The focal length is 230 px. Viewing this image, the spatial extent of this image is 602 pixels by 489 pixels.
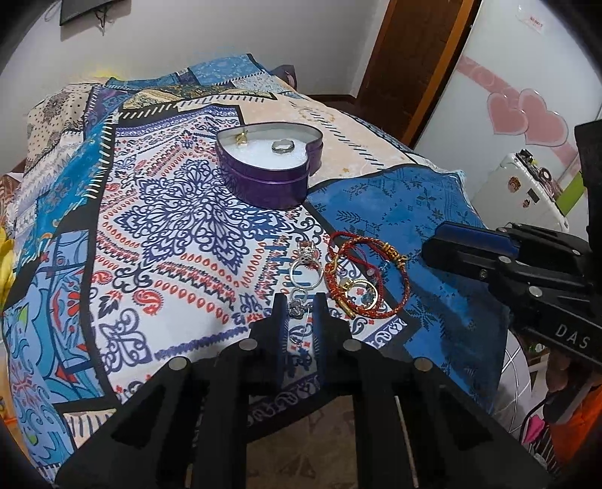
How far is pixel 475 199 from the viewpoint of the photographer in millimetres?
712

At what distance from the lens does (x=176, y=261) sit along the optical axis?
0.379ft

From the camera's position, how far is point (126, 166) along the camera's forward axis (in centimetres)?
17.7

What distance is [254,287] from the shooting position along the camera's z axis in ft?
0.43

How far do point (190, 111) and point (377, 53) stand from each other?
6.707 feet

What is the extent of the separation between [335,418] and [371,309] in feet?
0.22

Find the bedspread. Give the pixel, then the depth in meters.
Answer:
(180,211), 0.158 meters

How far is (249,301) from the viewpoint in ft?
0.40

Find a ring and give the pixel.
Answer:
(282, 147)

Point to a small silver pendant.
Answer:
[297, 307]

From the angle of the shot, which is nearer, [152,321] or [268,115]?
[152,321]

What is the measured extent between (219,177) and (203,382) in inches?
7.01

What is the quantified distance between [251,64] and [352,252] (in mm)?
727

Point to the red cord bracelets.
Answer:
(361, 278)

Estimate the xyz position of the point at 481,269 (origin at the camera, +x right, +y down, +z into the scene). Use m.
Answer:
(0.089, 0.014, 0.088)

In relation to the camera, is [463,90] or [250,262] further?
[463,90]

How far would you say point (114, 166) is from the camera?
173 millimetres

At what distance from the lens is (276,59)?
1239 mm

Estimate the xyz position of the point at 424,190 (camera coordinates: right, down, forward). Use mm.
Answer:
(119, -50, 197)

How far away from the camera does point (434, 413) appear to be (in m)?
0.04

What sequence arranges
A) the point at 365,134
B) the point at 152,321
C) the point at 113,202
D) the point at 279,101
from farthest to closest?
the point at 279,101
the point at 365,134
the point at 113,202
the point at 152,321
